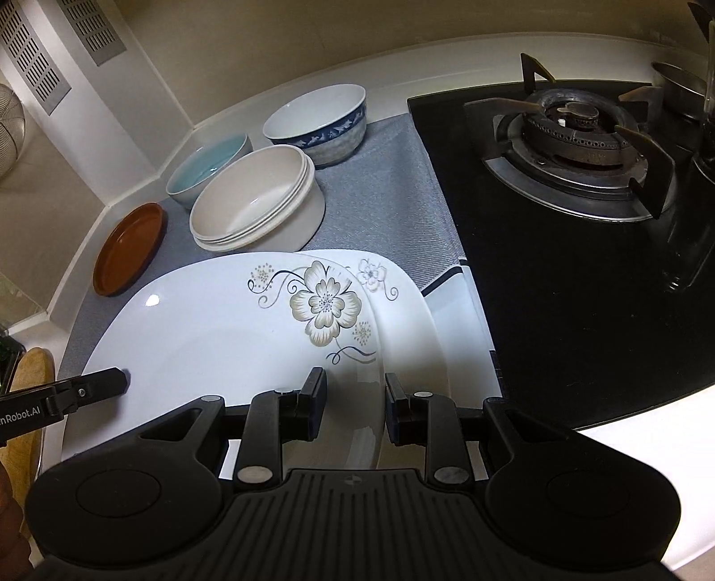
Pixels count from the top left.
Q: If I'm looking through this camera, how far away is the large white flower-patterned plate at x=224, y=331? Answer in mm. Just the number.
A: 188
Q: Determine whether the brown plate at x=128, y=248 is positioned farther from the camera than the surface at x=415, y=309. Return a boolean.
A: true
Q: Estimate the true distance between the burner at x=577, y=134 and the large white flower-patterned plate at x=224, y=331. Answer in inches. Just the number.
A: 11.6
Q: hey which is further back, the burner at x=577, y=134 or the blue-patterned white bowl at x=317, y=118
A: blue-patterned white bowl
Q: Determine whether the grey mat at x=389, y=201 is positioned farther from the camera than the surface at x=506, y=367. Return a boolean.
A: true
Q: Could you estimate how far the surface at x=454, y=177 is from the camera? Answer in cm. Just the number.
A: 26.2
